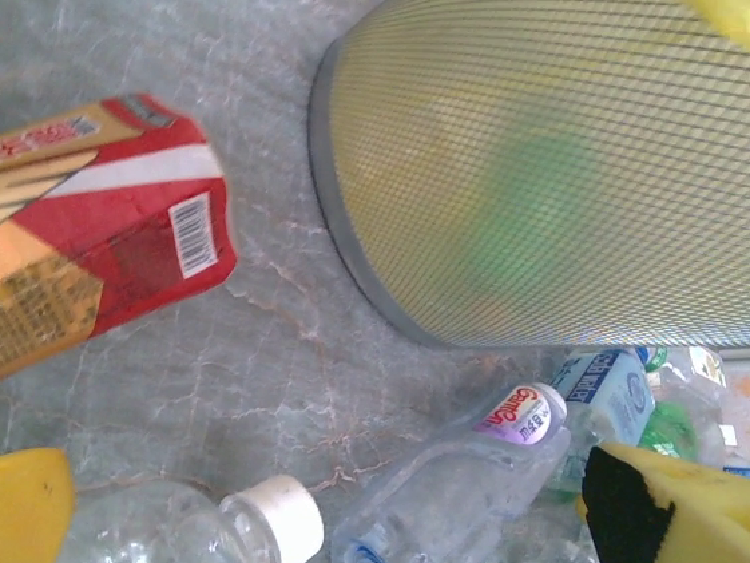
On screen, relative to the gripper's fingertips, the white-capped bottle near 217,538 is lower.
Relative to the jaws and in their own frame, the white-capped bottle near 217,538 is 34 millimeters to the left, 78 millimeters down and 47 millimeters forward.
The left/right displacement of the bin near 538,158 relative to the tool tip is 75 millimeters to the right.
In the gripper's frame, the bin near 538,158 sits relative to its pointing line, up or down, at 30 millimeters up.
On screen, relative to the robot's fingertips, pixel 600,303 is higher.
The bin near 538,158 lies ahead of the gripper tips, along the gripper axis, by 116 millimeters.
